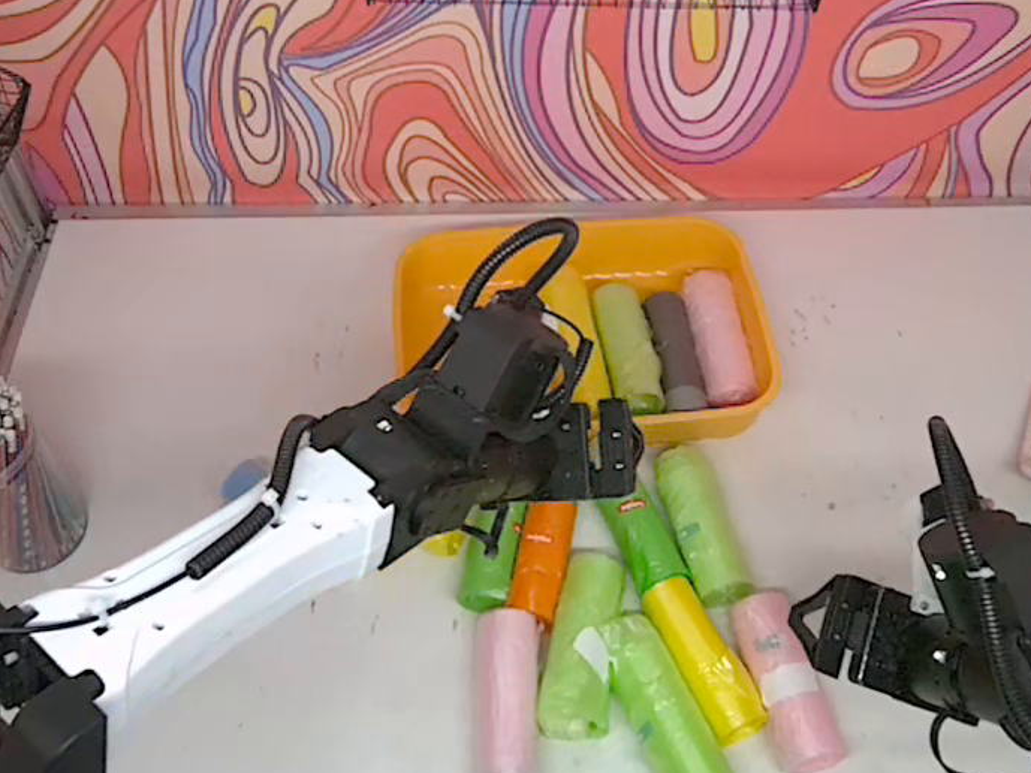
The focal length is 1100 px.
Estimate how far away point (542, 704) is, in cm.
83.4
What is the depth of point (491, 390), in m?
0.624
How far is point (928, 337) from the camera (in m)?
1.119
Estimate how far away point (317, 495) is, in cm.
55.1
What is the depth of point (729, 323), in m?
1.077
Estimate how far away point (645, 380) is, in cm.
101.9
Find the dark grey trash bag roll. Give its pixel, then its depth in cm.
(671, 332), 106.8 cm
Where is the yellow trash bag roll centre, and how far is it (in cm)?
(698, 649), 87.2 cm
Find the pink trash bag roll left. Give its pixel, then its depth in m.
(508, 645), 0.868 m
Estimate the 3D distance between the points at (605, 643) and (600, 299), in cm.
35.9
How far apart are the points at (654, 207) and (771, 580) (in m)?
0.480
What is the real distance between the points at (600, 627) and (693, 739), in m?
0.107
